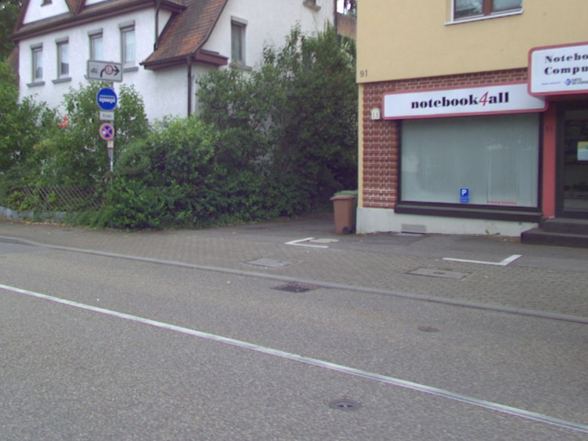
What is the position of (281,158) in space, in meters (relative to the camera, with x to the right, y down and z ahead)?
(-0.44, -1.99, 19.21)

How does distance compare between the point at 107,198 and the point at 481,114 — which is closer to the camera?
the point at 481,114

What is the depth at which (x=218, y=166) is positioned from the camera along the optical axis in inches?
638

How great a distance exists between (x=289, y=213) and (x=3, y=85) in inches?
420

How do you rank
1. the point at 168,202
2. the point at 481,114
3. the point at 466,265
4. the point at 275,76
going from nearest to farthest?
the point at 466,265, the point at 481,114, the point at 168,202, the point at 275,76

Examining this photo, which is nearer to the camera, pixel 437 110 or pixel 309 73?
pixel 437 110

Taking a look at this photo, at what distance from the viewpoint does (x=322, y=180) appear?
20.3 metres

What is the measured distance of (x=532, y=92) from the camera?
10773 mm

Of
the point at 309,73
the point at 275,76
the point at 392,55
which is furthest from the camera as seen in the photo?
the point at 309,73

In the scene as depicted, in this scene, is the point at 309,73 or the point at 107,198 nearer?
the point at 107,198

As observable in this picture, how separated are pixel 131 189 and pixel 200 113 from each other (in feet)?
12.5

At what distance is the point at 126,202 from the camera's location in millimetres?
13755

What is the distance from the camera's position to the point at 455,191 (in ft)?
42.4

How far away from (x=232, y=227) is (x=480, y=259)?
7.68 metres

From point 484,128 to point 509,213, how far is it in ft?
5.80

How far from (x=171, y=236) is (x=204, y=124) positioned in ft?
13.8

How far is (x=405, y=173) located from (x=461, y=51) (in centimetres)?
284

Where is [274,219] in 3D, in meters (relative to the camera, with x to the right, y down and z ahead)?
(-0.64, -0.03, 17.88)

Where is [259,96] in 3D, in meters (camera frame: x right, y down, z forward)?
(-0.99, -3.42, 16.28)

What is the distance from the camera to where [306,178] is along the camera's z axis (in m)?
19.7

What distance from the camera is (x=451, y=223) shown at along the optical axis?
12800 millimetres

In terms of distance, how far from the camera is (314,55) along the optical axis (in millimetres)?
18427

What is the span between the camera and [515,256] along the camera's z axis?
10.6 metres
